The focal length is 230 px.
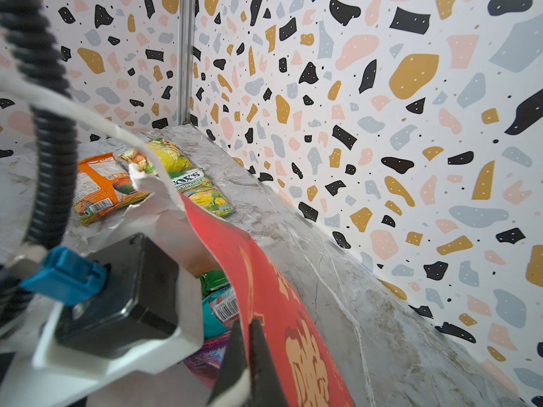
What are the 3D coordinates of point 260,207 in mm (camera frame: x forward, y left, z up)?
(555, 29, -9)

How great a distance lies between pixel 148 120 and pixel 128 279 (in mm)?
751

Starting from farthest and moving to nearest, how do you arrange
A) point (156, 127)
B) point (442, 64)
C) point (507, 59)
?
point (156, 127), point (442, 64), point (507, 59)

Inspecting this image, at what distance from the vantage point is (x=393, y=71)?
396 mm

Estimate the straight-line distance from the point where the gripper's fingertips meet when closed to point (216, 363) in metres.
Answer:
0.166

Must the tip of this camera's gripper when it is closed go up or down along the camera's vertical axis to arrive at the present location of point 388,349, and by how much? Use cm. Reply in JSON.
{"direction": "down", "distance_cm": 17.6}

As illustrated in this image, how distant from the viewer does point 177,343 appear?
0.269 feet

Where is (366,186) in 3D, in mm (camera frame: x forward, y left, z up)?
(485, -189, 32)

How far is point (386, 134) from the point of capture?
0.433 m

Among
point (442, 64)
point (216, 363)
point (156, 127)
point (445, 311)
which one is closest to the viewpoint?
point (216, 363)

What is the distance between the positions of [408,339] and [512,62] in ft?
1.332

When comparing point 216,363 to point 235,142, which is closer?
point 216,363

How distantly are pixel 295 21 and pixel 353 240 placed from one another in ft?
1.464

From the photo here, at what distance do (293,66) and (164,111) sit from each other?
17.85 inches

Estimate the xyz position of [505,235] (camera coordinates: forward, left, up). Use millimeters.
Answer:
(383, -347, -45)

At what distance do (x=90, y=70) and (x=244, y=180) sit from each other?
0.457m

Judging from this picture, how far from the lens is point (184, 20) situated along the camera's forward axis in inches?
23.63

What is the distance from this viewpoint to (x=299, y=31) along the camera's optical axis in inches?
18.11

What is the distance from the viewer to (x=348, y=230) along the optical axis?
0.544 meters

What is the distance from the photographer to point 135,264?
78 mm

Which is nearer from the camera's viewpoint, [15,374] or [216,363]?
[15,374]

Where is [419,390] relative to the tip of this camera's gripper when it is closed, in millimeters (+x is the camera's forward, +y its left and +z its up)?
(277, -230, -213)

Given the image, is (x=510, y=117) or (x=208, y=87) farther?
(x=208, y=87)

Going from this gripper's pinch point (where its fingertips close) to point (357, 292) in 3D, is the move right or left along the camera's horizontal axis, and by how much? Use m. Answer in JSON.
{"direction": "right", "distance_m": 0.174}

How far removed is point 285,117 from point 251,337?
520 mm

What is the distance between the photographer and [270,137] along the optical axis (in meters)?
0.589

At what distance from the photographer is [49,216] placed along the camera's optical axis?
0.220 ft
